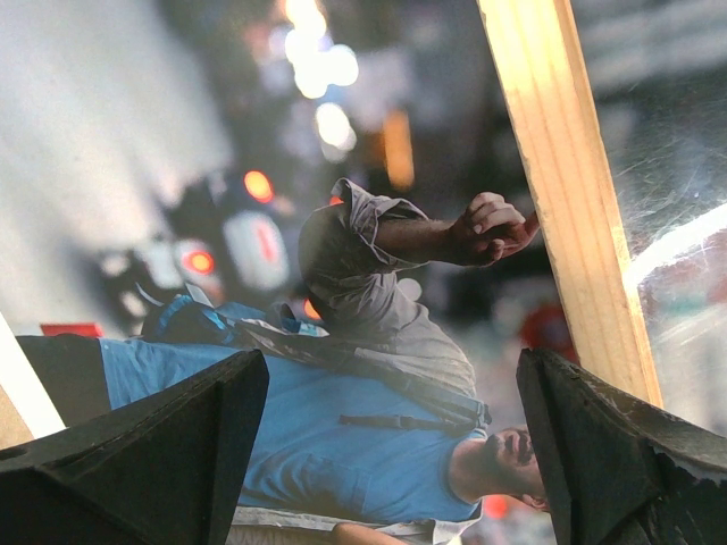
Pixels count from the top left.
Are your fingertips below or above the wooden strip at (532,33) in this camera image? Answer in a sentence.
In the camera image, the fingertips are below the wooden strip at (532,33).
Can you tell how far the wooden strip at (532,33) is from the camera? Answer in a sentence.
From where the picture was taken, the wooden strip at (532,33) is about 116 millimetres away.
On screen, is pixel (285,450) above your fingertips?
No.
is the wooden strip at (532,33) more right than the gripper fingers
yes
